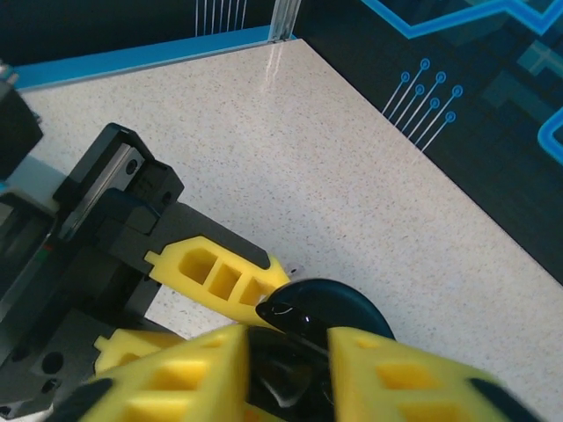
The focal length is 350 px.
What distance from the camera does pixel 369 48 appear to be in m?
0.66

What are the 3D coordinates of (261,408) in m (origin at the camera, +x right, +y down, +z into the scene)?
(-0.006, 0.054, 0.096)

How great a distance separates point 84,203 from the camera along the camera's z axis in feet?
0.37

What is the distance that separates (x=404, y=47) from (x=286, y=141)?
0.889 ft

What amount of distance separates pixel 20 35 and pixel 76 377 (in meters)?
0.62

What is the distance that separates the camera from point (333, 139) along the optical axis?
611 mm

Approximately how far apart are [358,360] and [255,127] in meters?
0.54

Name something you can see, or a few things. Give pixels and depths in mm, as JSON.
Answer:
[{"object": "glossy black round charging case", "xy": [329, 306], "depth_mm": 97}]

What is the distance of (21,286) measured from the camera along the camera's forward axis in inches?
3.95

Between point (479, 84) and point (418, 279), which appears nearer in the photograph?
point (418, 279)

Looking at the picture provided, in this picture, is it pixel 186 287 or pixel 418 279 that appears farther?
pixel 418 279

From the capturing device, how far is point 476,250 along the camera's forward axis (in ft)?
1.80

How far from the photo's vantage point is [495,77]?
1.677 ft

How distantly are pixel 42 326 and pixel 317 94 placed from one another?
645mm

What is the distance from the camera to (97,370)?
9.7 cm

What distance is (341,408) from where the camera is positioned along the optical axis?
0.250 ft

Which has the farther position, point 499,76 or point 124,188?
point 499,76

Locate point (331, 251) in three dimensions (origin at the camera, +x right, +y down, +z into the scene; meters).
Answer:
(0.067, 0.051, 0.481)
